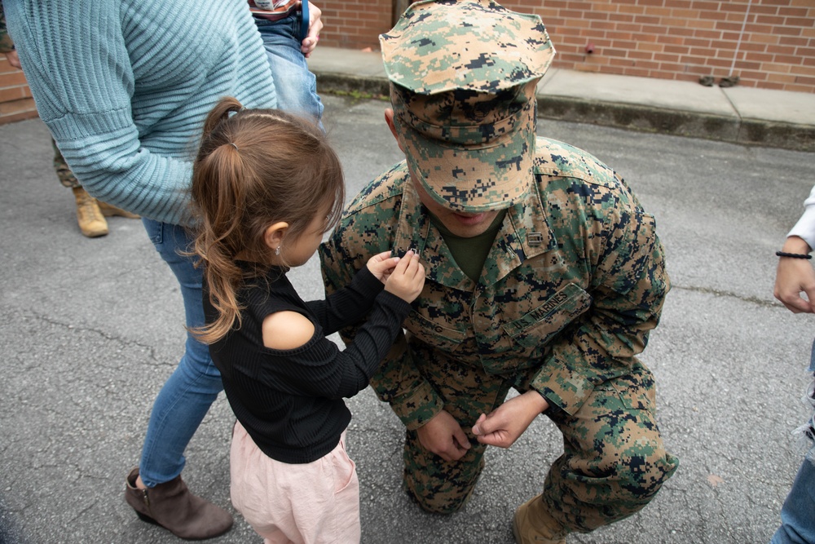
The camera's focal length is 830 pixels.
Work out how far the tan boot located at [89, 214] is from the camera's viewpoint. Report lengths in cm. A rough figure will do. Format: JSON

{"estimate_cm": 315}

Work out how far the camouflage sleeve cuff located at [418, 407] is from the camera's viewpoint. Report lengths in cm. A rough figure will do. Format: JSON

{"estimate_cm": 181}

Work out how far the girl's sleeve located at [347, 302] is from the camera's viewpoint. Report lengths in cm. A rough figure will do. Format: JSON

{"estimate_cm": 164}

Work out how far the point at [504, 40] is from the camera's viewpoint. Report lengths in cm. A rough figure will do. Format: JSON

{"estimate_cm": 139}

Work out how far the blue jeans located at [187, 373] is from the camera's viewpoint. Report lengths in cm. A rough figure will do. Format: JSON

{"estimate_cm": 174}

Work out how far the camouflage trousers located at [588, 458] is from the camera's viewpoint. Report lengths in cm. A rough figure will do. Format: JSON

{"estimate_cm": 167}

